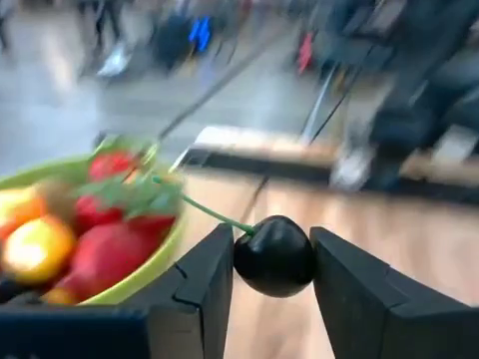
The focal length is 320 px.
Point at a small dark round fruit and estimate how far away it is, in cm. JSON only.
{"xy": [273, 253], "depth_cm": 9.6}
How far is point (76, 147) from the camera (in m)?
2.659
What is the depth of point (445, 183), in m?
0.572
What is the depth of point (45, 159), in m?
2.504
